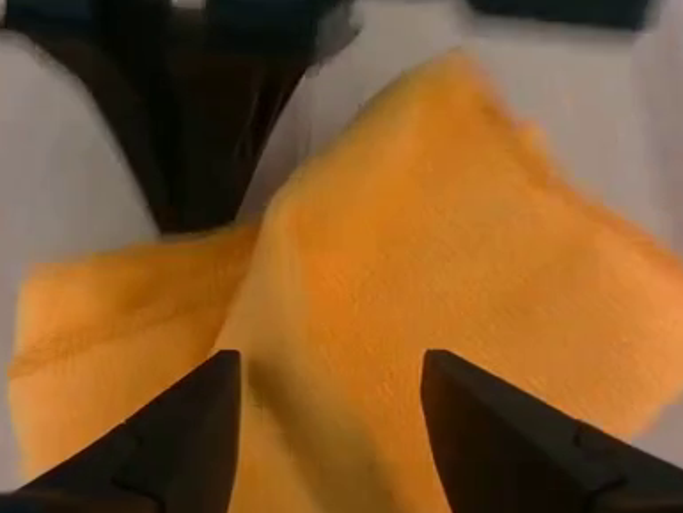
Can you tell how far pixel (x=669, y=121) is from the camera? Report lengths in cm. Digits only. 19.3
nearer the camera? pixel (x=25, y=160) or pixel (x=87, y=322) pixel (x=87, y=322)
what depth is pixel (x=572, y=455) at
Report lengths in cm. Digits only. 6.9
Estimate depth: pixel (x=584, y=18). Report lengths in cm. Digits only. 10.0
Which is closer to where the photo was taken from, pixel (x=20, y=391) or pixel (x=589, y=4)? pixel (x=589, y=4)
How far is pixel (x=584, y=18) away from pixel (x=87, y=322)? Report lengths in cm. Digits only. 12.8
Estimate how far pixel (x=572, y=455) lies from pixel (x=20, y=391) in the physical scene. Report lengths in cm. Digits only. 12.7
